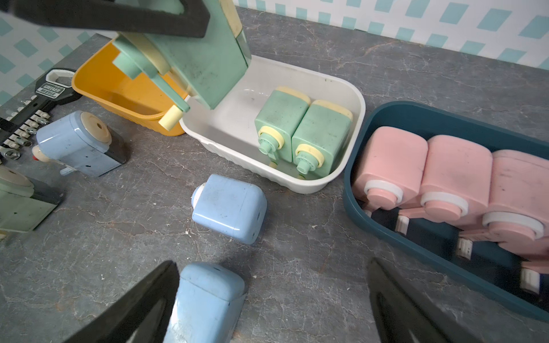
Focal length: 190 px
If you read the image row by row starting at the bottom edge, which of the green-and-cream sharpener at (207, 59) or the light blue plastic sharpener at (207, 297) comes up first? the light blue plastic sharpener
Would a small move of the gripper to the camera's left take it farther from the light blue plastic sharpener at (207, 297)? no
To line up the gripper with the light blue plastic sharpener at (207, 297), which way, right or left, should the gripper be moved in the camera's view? left
